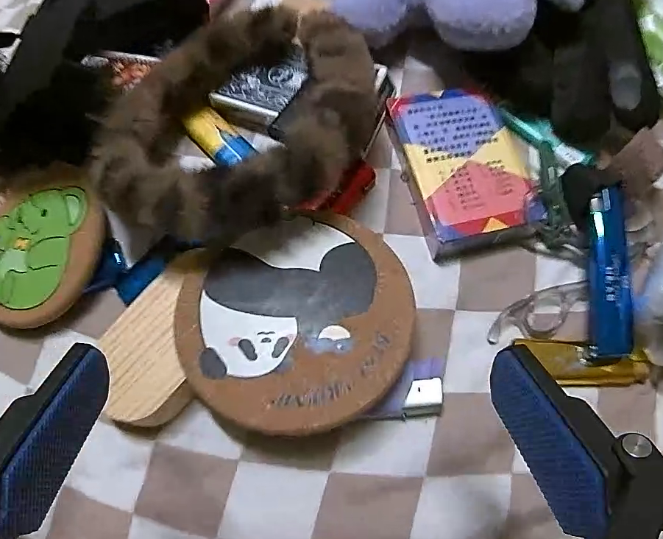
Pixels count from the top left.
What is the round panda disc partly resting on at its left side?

It is partly resting on a light wooden block with a rounded end.

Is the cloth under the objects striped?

No, the cloth has a checkered pattern rather than stripes.

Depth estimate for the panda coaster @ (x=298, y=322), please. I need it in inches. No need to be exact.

about 7 in

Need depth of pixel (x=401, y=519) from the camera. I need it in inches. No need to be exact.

about 7 in

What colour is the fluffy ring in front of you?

The fluffy ring is brown.

